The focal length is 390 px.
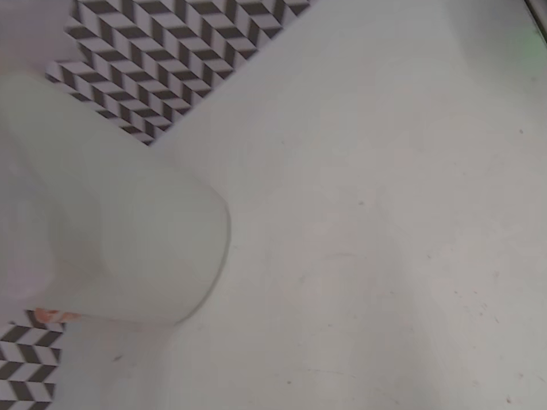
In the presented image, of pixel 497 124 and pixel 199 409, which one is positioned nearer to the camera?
pixel 497 124

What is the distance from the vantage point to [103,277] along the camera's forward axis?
1.121 feet

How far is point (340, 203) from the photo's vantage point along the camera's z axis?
33.7 cm

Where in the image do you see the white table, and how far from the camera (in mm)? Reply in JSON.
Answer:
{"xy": [426, 250], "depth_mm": 264}

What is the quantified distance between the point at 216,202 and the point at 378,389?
0.257 m

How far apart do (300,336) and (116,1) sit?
1.462ft

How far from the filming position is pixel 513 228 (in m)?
0.227

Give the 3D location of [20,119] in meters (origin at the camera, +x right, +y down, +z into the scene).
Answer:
(-0.152, -0.046, 0.287)

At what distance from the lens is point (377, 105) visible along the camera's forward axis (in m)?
0.351

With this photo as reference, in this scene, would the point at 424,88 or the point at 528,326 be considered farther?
the point at 424,88

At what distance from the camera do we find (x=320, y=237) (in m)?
0.337

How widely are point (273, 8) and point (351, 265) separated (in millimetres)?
380

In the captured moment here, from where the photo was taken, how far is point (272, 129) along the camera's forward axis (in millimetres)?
441

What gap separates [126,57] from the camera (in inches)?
23.54

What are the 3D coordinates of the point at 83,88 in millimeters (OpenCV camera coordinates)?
(-252, -144, 630)

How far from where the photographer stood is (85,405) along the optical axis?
49.7cm

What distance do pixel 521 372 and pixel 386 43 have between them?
0.296m

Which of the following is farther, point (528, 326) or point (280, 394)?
point (280, 394)
